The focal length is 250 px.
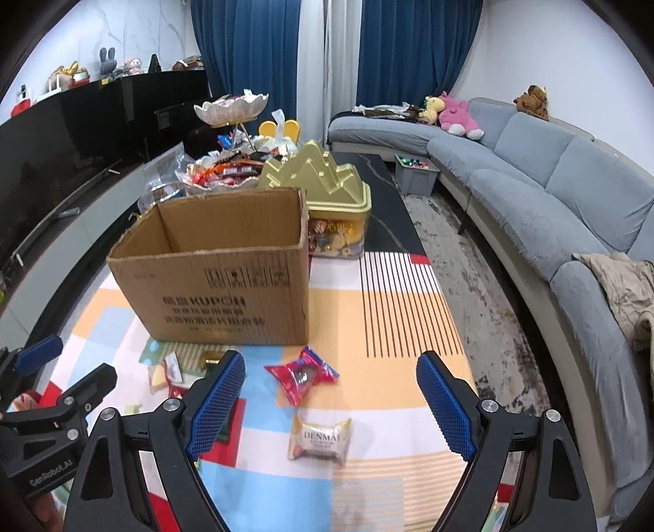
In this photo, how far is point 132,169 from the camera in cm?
116.5

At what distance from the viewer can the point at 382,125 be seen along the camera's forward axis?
1582mm

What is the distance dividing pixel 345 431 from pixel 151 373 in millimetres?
265

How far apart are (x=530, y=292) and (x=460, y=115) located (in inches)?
71.45

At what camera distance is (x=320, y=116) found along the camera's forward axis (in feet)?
6.87

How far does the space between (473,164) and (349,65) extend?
1.77 meters

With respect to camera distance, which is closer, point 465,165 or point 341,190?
point 341,190

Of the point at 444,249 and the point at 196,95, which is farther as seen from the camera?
the point at 196,95

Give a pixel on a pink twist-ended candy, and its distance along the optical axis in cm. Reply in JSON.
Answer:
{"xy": [301, 375], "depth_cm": 25.2}

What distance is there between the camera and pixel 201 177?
0.47m

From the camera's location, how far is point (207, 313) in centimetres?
25.4

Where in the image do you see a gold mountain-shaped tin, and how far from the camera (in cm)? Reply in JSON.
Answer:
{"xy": [323, 180], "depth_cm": 36.8}

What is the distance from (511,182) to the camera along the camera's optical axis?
2.736ft

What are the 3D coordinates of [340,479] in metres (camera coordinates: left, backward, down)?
(-0.009, -0.196, 0.198)

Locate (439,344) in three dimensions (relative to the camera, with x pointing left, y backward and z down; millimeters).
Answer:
(-150, -319, 87)

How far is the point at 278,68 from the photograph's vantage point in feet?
5.67

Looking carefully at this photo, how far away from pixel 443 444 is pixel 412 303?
216 mm

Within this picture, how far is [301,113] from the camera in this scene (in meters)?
2.07

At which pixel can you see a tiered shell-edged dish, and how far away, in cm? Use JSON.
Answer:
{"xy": [229, 164], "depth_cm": 49.7}

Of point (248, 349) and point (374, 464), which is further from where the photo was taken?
point (248, 349)
